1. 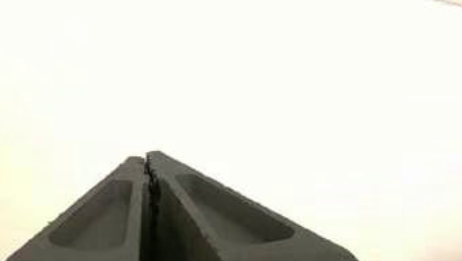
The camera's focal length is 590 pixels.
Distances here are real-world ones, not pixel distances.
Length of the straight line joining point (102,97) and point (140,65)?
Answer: 48 mm
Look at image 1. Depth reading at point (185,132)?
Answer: 511 mm
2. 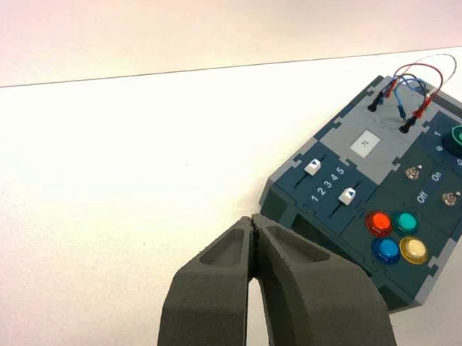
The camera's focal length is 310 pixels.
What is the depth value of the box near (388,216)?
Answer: 391 mm
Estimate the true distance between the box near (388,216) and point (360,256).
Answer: 70 mm
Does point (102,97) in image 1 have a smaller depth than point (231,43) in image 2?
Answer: yes
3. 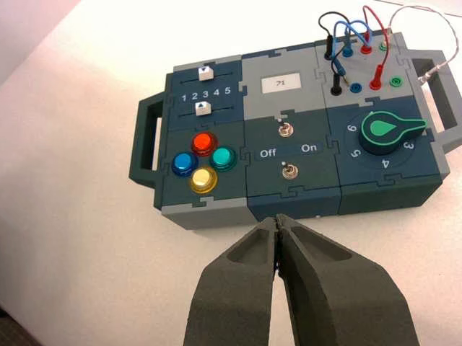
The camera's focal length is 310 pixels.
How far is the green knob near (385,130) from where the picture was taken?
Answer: 307 mm
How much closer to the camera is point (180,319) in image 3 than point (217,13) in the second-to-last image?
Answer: 153 mm
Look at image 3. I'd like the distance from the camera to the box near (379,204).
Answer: 345 mm
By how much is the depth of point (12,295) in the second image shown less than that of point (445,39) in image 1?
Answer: 241 mm
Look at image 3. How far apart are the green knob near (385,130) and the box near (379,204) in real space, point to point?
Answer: 90 mm
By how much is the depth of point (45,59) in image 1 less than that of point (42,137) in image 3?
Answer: 78 mm
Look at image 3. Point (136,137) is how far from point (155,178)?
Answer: 76 mm
